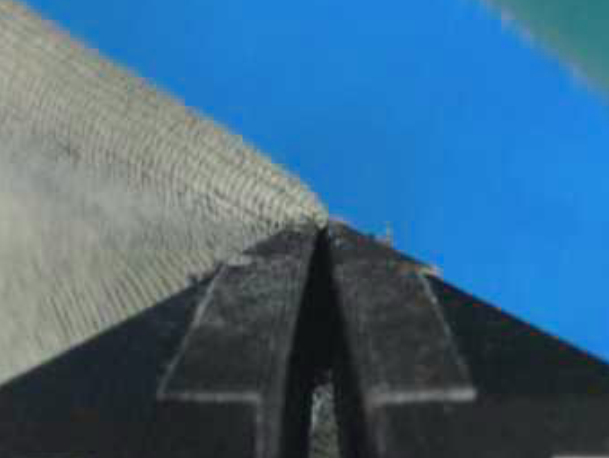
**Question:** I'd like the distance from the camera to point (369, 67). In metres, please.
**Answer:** 0.424 m.

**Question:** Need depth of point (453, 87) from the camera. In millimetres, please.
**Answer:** 421 mm.

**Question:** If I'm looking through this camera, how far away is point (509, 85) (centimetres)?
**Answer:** 42.1 cm.

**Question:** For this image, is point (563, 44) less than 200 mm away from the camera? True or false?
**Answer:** False.

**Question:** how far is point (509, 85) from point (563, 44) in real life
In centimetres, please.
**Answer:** 2.7 cm.

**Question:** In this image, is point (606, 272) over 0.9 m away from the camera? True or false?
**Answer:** False.

